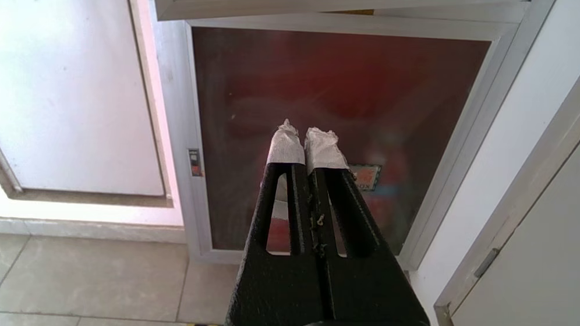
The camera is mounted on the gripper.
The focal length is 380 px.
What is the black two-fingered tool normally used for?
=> Gripping and picking up objects
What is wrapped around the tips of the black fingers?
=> A whitish, tape-like material is wrapped around the fingertips.
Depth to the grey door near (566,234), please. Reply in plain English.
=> Looks like 62.2 cm.
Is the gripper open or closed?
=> Closed
